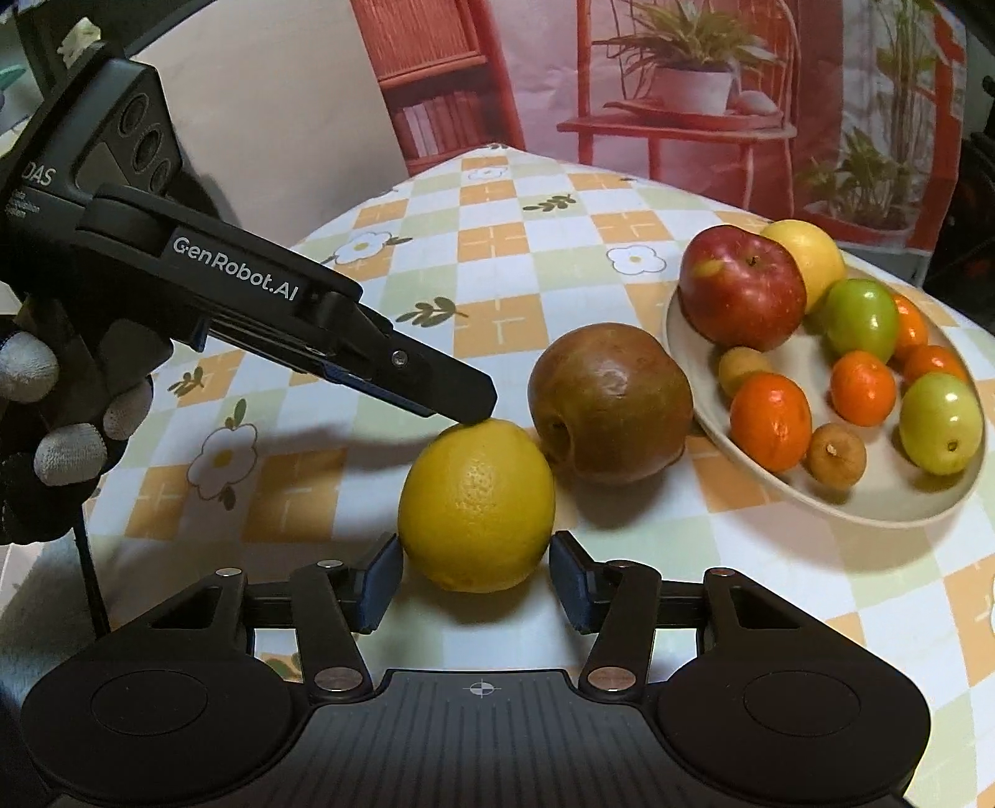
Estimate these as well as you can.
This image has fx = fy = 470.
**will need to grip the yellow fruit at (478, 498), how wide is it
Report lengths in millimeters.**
Looks like 46 millimeters.

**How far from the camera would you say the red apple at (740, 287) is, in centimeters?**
Looks like 17.4 centimeters.

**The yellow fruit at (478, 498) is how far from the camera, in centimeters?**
The yellow fruit at (478, 498) sits about 12.5 centimeters away.

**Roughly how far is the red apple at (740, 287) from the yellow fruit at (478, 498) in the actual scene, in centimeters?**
approx 15.1 centimeters

